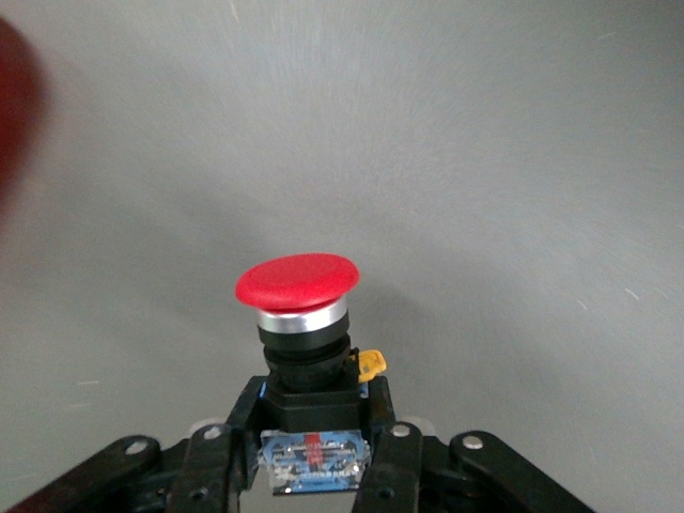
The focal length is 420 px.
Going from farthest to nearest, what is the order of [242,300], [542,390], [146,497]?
[542,390] > [242,300] > [146,497]

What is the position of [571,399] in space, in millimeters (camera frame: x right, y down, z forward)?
(123, 75, 224)

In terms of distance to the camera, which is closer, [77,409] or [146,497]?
[146,497]

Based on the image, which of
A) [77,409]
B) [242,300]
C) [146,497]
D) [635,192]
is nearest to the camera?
[146,497]

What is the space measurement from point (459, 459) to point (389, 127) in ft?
0.488

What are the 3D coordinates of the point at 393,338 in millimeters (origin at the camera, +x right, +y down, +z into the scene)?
(26, 42, 223)

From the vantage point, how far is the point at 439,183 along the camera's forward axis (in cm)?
20.3

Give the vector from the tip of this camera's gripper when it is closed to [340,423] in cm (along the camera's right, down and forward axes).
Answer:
(0.9, -1.2, -3.5)

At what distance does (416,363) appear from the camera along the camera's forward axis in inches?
8.87

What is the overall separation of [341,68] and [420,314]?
0.128 metres

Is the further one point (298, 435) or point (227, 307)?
point (227, 307)

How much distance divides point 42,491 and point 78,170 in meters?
0.172

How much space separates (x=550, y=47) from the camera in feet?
0.613

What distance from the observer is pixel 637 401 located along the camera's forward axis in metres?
0.221

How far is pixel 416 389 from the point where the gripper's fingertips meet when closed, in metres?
0.082

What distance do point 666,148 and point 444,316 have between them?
0.131 metres

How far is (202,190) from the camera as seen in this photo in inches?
8.37

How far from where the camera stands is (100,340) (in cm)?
23.7

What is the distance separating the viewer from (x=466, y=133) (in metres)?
0.197

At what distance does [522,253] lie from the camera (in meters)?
0.208

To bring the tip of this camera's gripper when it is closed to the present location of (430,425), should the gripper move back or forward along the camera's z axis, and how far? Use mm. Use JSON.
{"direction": "forward", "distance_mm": 62}

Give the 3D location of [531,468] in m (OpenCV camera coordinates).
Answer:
(0.045, 0.050, 0.098)

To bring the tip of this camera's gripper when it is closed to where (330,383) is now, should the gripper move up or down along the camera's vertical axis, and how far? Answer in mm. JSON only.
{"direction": "up", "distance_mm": 23}

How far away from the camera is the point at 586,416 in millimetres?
225

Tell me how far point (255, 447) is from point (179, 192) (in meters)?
0.136

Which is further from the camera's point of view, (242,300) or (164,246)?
(164,246)

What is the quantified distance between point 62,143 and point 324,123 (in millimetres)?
136
